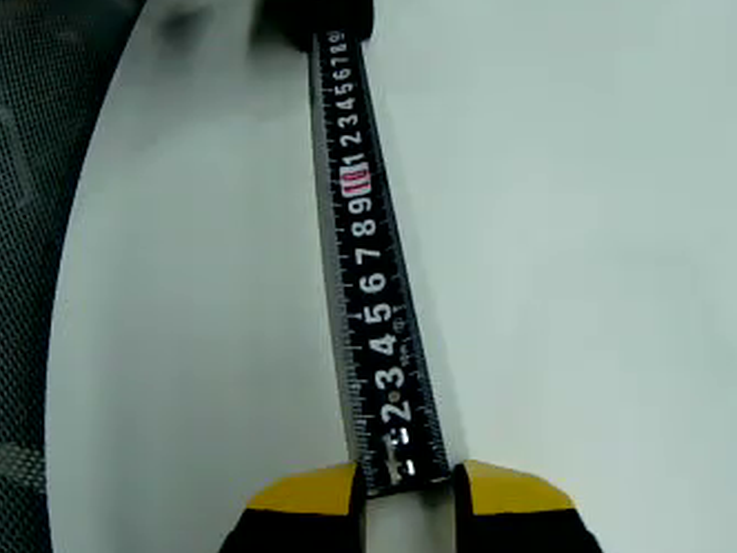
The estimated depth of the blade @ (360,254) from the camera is 143mm.
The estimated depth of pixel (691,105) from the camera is 172mm.
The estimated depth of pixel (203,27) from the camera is 248mm.
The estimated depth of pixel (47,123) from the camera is 221mm.
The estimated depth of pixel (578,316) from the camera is 142mm.
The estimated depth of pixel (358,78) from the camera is 183mm.
